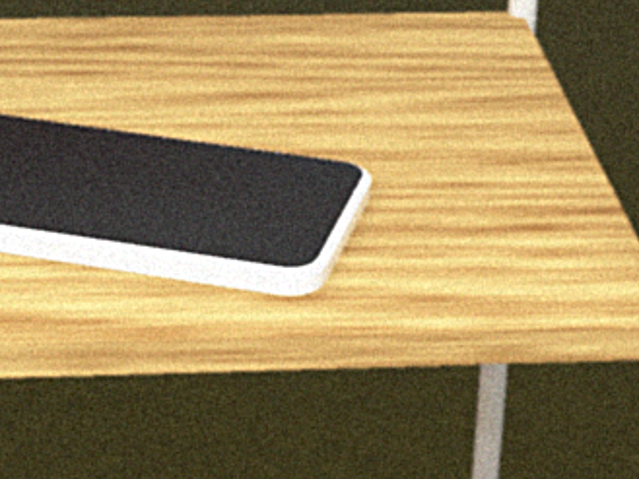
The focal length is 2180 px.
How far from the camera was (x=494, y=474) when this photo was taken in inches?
32.34

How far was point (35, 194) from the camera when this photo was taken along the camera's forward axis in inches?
23.16

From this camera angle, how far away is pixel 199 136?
643 mm

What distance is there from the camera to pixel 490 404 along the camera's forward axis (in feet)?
2.644

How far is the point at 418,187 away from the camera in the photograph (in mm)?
618
